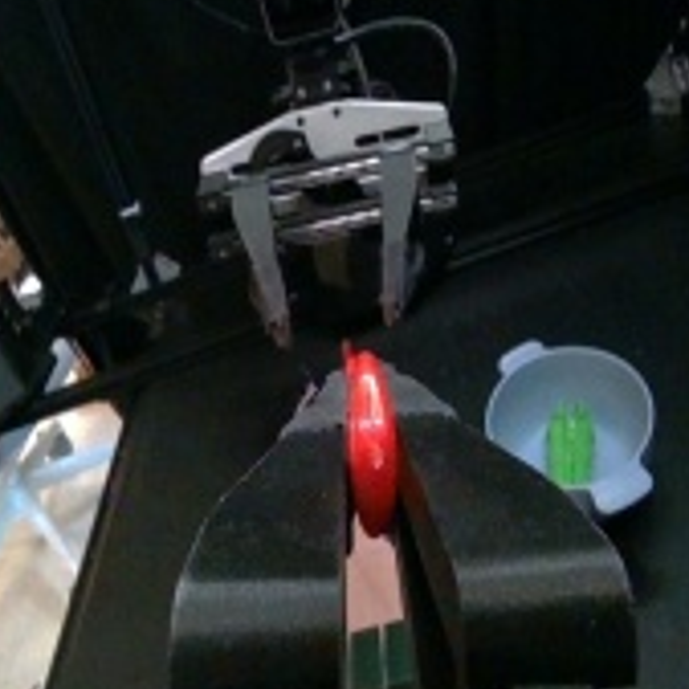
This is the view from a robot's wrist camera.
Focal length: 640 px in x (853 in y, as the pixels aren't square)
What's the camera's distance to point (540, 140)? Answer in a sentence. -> As far as I can tell, point (540, 140) is 90.4 cm from the camera.
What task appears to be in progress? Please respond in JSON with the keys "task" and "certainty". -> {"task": "picking up and moving an object, possibly to place it in a container", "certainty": "moderate"}
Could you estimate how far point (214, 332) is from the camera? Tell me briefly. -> Measured from the camera, point (214, 332) is 83.5 cm away.
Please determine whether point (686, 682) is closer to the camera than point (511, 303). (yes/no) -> Yes.
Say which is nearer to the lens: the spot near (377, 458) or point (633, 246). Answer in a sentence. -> In this photo, of the spot near (377, 458) and point (633, 246), the one closer to the camera is the spot near (377, 458).
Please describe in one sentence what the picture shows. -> A dark gripper in the foreground holds a shiny red object above a black surface, with a second robotic gripper ahead of it and a light bluish-grey bowl containing a green object to the right.
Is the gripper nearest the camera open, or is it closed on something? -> The nearest gripper is closed on an object.
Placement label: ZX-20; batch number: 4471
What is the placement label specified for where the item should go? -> ZX-20
